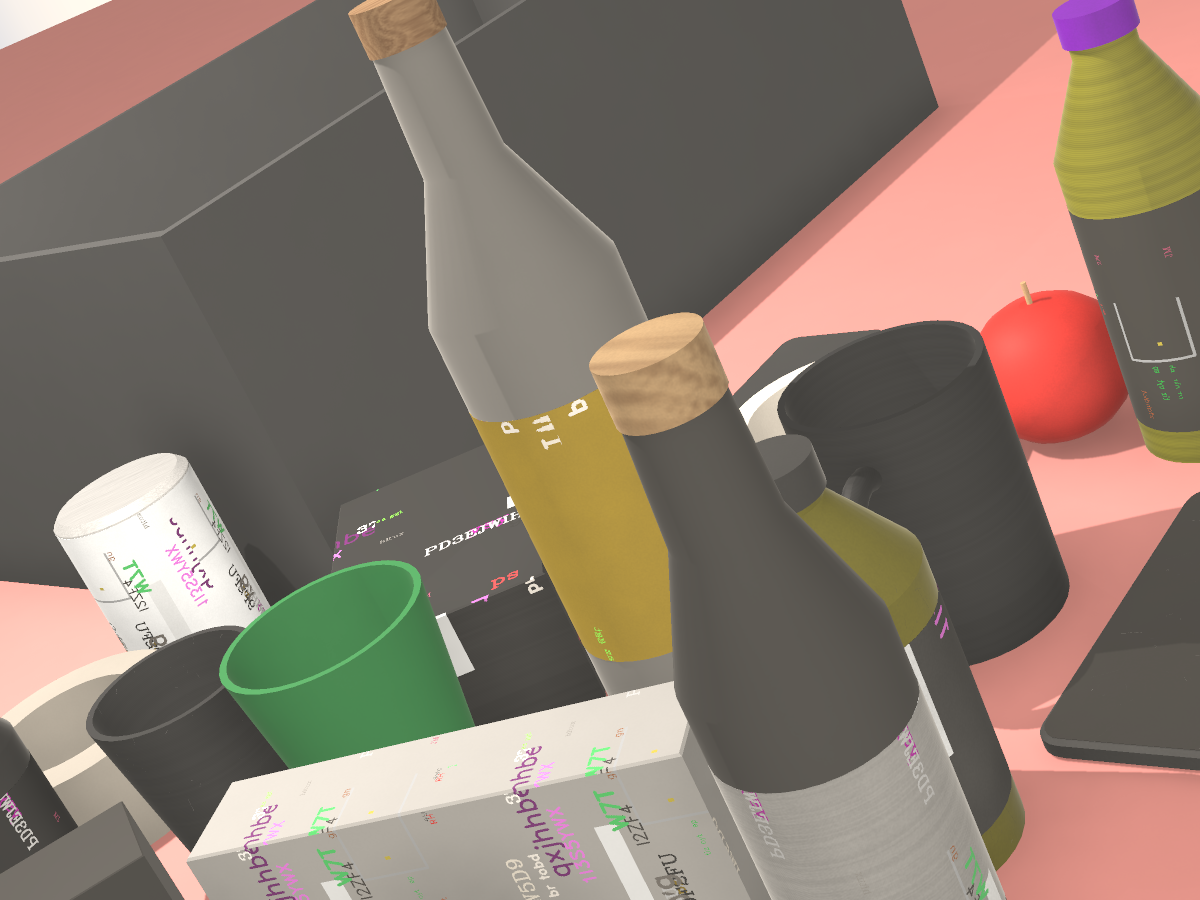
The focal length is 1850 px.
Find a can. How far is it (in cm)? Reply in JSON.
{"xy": [157, 554], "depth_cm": 90.2}
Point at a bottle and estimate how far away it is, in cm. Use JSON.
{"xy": [530, 344], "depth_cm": 65.4}
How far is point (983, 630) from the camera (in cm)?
68.4
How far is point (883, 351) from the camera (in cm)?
72.0
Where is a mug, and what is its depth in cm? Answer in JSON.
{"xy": [938, 471], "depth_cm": 65.8}
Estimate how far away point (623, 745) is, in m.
0.553
